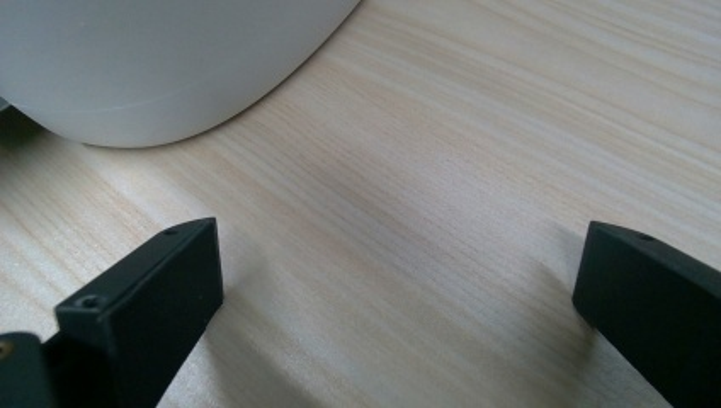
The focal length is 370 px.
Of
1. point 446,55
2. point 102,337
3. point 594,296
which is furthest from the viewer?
point 446,55

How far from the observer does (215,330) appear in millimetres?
99

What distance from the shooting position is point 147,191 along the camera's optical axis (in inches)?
4.65

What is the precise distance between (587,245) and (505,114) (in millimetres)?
62

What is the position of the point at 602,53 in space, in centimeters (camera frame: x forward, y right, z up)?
(14.1, 9.3, 5.8)

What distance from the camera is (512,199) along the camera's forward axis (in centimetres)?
11.4

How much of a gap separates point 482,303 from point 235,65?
3.94 inches

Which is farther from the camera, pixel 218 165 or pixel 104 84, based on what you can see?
pixel 218 165

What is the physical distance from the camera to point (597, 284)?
0.255 ft

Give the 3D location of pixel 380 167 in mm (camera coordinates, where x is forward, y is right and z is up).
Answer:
(120, 7, 12)

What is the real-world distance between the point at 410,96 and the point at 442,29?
0.04m

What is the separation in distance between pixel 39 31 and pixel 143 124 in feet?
0.11

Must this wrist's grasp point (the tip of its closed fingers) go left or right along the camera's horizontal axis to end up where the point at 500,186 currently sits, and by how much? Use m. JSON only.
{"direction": "right", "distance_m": 0.035}

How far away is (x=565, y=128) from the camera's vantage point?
125 millimetres

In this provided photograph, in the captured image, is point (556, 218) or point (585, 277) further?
point (556, 218)

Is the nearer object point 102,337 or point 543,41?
point 102,337

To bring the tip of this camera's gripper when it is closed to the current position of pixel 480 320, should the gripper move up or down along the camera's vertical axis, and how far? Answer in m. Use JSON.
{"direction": "down", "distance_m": 0.025}

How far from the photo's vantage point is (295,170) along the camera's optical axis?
120 millimetres

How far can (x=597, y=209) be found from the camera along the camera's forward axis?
0.11m

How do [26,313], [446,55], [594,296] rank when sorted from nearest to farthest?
1. [594,296]
2. [26,313]
3. [446,55]

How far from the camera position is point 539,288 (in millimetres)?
102

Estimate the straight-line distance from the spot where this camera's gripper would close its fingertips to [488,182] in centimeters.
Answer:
3.5

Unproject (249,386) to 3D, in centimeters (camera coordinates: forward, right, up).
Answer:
(9.3, -2.8, -4.6)

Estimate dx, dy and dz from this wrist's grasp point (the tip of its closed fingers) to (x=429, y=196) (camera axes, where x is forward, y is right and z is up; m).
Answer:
(0.003, 0.013, 0.009)

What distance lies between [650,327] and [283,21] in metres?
0.12

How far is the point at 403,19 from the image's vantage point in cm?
15.0

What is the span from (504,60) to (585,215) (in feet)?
0.22
